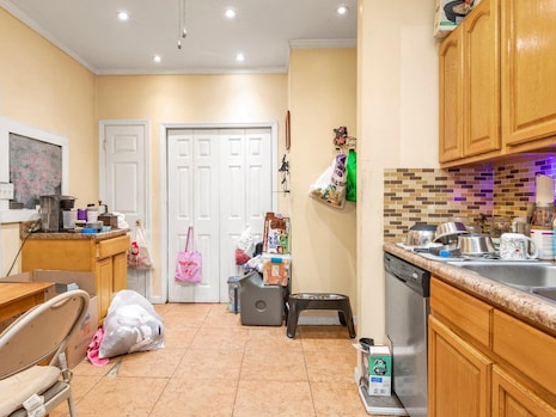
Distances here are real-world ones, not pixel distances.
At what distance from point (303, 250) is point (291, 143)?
3.32ft

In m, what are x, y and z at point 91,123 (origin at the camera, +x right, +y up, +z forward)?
(-2.11, 0.96, 3.90)

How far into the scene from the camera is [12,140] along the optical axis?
8.63 feet

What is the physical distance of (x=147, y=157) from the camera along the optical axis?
4.01 m

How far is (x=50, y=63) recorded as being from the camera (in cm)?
312

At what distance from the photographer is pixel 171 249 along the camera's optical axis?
162 inches

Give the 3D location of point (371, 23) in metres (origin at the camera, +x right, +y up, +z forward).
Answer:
(0.56, 1.13, 2.22)

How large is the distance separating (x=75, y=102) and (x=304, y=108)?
7.67ft

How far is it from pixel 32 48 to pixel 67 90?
1.84 ft

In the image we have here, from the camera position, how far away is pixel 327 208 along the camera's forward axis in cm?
340

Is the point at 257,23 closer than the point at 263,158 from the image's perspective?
Yes

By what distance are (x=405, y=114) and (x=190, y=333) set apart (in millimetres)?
2463

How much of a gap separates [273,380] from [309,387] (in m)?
0.24

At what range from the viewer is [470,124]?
6.26 feet

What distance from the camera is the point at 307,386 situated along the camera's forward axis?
2.35 metres

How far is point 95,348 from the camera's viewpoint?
8.84ft

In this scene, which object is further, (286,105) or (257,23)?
(286,105)

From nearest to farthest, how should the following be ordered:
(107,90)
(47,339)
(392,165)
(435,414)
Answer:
(47,339) → (435,414) → (392,165) → (107,90)

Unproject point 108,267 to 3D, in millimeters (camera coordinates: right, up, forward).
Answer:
(-1481, -509, 3063)

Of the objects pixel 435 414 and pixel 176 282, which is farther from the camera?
pixel 176 282

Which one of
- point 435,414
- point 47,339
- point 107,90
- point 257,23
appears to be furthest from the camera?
point 107,90

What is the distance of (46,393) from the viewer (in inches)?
51.1

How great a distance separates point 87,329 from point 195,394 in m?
1.07
